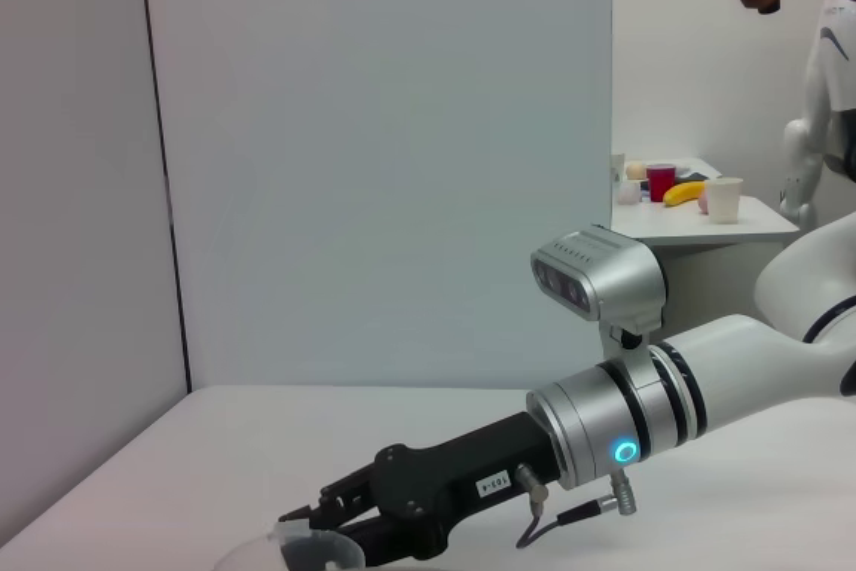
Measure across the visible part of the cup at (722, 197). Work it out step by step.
True span: about 8.7 cm
Edges: (722, 179), (722, 223)
Span in pixels = 223 - 179 = 44 px
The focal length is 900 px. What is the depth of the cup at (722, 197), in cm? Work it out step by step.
Distance from the camera = focal length * true span / span in pixels = 900 * 8.7 / 44 = 178.0 cm
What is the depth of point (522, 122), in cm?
76.8
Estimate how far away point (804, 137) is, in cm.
216.8
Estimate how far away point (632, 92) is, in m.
2.356
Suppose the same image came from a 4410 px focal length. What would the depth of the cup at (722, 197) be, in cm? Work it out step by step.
Distance from the camera = focal length * true span / span in pixels = 4410 * 8.7 / 44 = 872.0 cm
